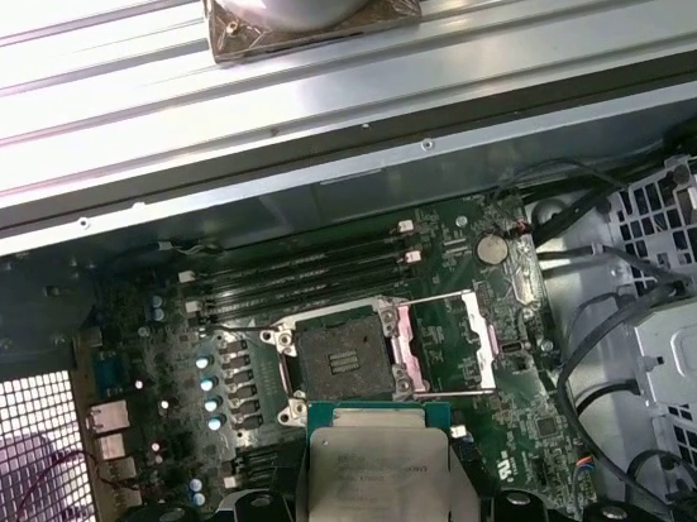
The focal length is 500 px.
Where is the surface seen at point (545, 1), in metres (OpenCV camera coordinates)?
(0.147, -0.193, 0.374)

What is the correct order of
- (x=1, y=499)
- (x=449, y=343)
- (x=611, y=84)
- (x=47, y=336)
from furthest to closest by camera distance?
(x=449, y=343), (x=47, y=336), (x=1, y=499), (x=611, y=84)

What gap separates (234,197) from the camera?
7.82 inches

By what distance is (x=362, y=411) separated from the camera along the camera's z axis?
161 mm

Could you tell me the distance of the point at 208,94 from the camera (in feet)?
1.246

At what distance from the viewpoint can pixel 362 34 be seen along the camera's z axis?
381 mm

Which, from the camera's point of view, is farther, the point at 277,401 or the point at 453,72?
the point at 453,72

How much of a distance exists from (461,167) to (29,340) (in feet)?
0.781

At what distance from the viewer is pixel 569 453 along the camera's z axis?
32.8 centimetres

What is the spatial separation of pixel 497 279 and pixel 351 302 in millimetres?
100

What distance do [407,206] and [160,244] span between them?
0.161 metres

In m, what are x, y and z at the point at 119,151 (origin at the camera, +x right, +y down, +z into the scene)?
(-0.171, -0.082, 0.373)

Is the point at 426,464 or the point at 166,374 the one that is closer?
the point at 426,464

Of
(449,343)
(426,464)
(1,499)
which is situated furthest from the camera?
(449,343)

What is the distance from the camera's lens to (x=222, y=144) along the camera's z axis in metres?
0.370

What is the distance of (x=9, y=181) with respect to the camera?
0.366 m

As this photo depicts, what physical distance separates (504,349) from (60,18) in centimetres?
41.0

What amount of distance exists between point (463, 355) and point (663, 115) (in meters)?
0.180

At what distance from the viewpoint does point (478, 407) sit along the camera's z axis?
0.331 m

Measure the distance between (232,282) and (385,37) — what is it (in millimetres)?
215

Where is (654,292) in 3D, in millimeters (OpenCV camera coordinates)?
(165, 17, 269)

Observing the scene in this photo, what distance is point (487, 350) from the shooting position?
0.333 meters
